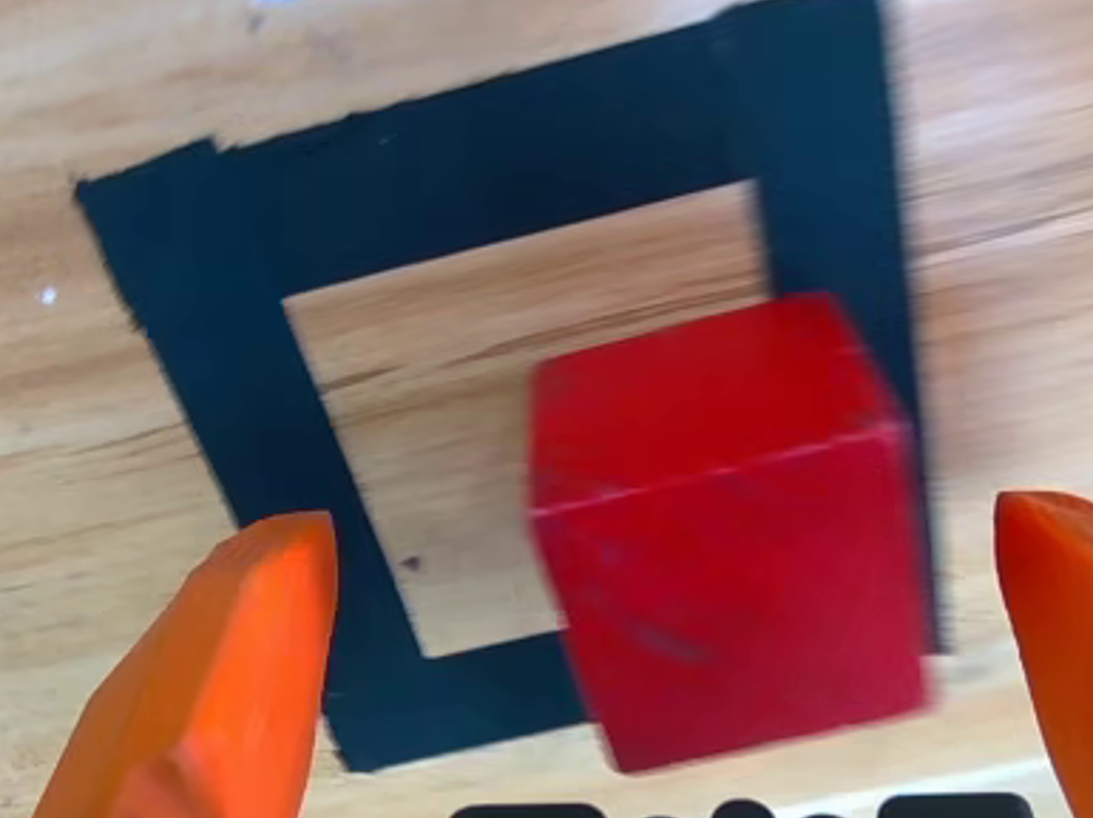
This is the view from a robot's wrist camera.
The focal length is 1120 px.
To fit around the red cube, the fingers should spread 40 millimeters.
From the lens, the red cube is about 119 millimeters away.
